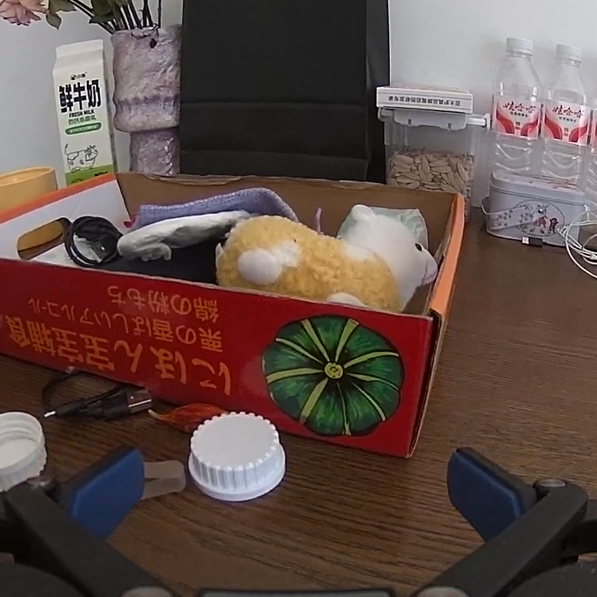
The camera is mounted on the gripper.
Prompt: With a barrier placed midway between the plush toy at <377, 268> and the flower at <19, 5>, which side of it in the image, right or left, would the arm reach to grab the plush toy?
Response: right

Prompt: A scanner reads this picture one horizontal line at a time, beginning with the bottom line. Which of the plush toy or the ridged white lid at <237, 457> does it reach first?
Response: the ridged white lid

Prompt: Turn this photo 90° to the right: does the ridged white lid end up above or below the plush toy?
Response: above

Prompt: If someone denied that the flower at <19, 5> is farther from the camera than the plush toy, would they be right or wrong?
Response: wrong

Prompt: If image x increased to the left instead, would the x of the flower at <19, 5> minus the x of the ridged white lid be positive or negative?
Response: positive

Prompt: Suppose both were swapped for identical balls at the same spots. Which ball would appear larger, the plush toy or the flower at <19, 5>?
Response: the plush toy

